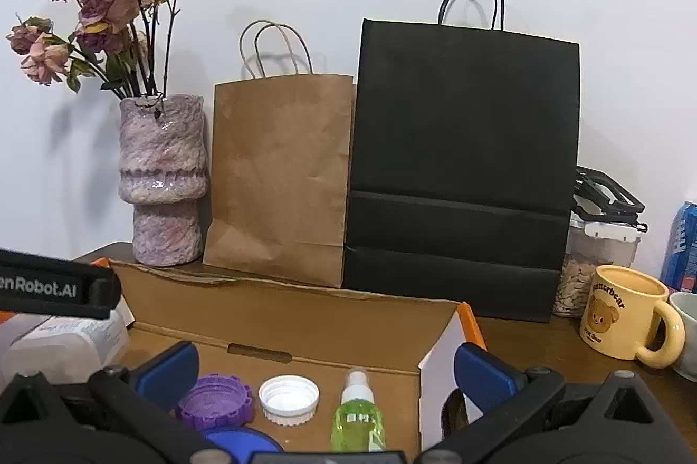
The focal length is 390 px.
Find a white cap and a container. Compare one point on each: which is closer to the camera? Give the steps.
White cap: at (288, 399), depth ≈ 25.7 cm
Container: at (68, 341), depth ≈ 19.4 cm
Comparison: 19.4 < 25.7
Answer: container
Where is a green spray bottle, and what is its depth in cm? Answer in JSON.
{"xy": [359, 421], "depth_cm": 21.9}
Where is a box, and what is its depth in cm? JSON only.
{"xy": [295, 320], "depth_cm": 32.3}
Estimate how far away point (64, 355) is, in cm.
18.9
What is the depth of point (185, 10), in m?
0.527
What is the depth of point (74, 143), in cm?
65.6
